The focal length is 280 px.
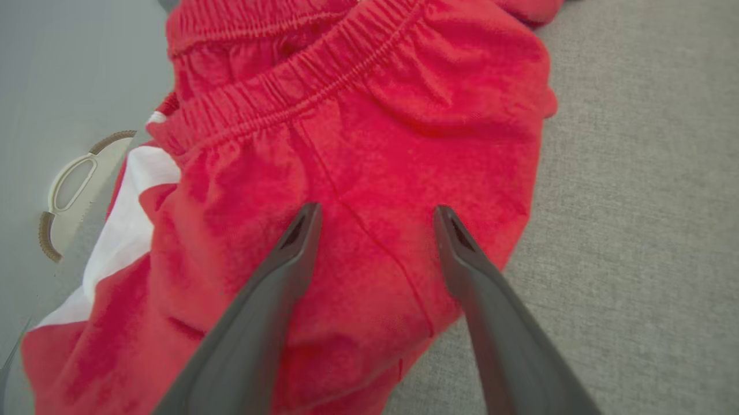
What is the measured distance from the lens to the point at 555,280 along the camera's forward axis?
4.49 inches

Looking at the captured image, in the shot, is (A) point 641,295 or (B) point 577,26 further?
(B) point 577,26

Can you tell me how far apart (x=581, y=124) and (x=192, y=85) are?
174 millimetres

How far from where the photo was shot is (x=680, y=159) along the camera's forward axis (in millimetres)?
124

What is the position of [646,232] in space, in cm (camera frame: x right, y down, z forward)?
(11.9, 1.4, 11.5)

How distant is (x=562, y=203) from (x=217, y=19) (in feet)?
0.497

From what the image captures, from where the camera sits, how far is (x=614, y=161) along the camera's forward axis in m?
0.128

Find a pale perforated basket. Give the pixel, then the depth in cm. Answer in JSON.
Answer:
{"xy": [69, 191], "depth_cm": 43.5}

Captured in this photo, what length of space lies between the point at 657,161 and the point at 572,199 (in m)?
0.048

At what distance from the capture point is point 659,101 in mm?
137

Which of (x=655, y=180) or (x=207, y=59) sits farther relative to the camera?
(x=655, y=180)

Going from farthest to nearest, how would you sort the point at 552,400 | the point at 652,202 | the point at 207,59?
the point at 652,202 → the point at 207,59 → the point at 552,400

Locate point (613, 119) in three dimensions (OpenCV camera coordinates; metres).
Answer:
(0.123, -0.041, 0.136)

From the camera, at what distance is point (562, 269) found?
4.53 inches

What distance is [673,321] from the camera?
0.337 ft

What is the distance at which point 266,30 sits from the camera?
0.294 feet

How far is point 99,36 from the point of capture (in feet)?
1.417
